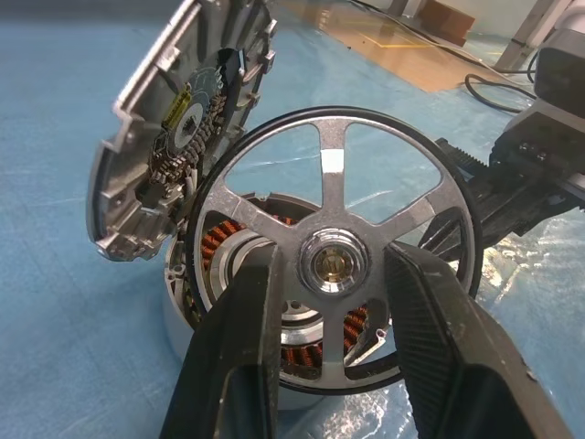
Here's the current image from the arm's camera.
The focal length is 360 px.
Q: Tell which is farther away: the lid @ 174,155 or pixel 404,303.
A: the lid @ 174,155
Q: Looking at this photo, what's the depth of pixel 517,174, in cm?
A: 19 cm
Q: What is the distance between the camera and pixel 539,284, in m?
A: 0.25 m
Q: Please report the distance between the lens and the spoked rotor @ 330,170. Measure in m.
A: 0.10 m
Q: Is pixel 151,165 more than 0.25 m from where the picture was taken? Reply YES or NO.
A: NO
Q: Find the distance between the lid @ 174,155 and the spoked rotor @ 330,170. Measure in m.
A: 0.05 m
